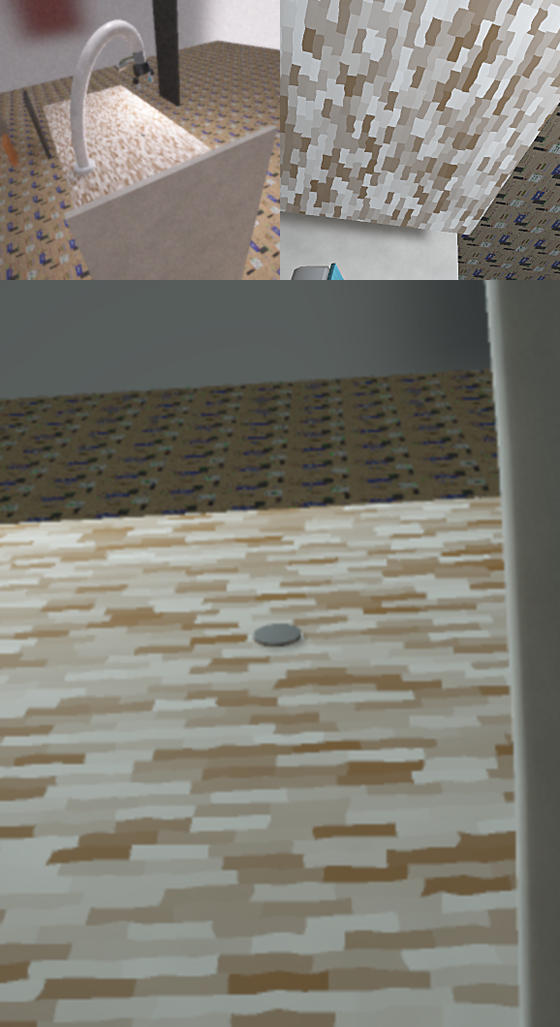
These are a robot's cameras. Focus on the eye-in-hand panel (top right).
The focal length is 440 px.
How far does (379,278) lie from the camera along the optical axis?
2.134 ft

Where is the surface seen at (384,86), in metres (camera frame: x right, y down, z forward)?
(-0.033, -0.050, 0.418)

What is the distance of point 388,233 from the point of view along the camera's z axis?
69.7 centimetres

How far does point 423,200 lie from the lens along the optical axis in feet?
1.844

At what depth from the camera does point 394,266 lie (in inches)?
26.23

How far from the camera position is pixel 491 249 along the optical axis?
7.822 feet

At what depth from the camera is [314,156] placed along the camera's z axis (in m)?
0.499

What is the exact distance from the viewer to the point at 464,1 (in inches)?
13.57

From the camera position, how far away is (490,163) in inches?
19.74

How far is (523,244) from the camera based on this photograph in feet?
7.685

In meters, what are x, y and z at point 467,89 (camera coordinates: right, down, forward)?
(0.045, -0.048, 0.417)

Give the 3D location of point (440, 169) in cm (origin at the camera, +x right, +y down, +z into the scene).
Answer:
(2.4, 3.4, 51.3)
